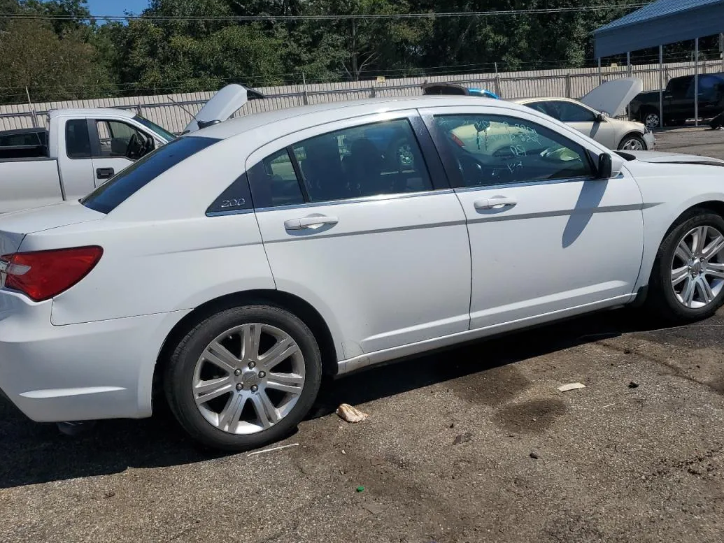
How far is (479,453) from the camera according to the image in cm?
343

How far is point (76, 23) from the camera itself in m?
56.1

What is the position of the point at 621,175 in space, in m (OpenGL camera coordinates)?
(1.62, 0.60, -4.50)

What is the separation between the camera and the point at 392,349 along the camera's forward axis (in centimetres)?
390

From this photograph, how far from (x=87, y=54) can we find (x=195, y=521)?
4176 centimetres

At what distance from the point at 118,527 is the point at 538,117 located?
10.4 ft

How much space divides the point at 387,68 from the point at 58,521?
4765 centimetres

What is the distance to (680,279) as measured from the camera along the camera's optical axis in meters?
4.72

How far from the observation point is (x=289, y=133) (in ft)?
12.4

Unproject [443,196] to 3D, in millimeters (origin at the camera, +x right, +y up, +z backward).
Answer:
(440, 406, -3927)

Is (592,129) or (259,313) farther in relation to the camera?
(592,129)

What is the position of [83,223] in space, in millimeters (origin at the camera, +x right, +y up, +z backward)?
(-1306, 226, -3415)

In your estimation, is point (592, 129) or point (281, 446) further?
point (592, 129)

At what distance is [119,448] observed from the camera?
3.79 m

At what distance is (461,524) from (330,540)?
53cm

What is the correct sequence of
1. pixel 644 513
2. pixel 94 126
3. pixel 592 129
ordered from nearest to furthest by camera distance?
pixel 644 513 → pixel 94 126 → pixel 592 129

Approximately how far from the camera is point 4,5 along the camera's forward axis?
60654mm

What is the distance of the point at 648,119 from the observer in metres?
25.8

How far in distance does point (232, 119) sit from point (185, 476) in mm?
2044

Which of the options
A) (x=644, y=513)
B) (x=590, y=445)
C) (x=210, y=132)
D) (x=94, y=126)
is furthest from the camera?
(x=94, y=126)

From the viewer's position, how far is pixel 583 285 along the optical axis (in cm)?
438

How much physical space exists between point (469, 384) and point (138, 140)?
22.3 ft
